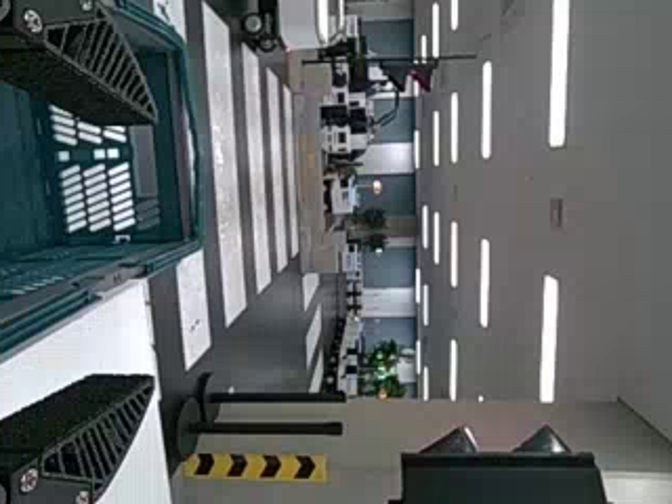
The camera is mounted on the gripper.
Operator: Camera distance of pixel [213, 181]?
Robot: Roughly 3.07 metres
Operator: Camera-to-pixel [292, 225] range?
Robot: Roughly 6.10 metres
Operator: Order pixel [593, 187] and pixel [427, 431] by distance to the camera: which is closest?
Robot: Pixel [427, 431]
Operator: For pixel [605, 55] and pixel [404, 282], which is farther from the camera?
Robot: Pixel [404, 282]
